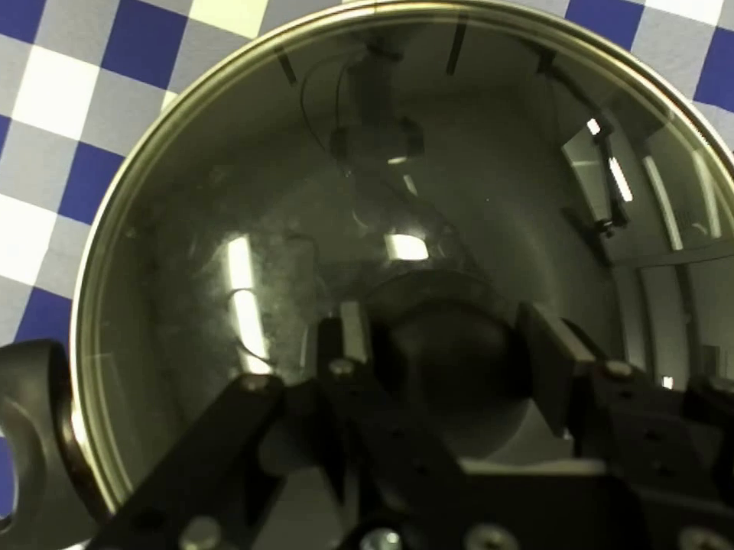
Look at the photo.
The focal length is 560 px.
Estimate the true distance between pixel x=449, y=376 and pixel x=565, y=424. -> 3.1 centimetres
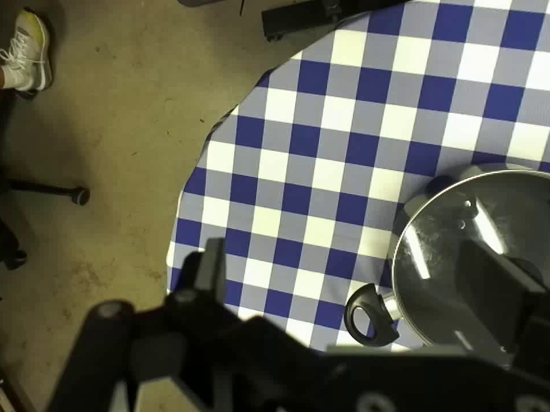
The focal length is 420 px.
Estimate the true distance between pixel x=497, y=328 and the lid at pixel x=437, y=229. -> 48.8 centimetres
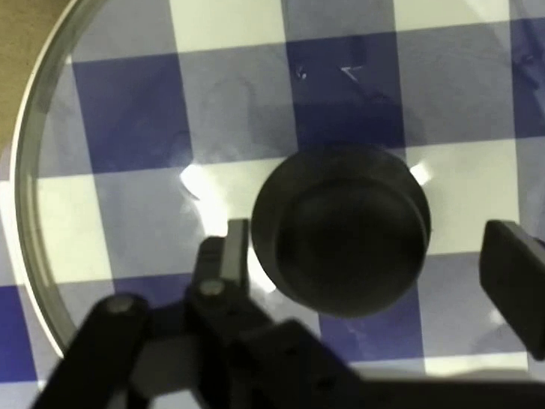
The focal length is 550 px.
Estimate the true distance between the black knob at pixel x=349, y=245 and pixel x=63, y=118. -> 12.2 centimetres
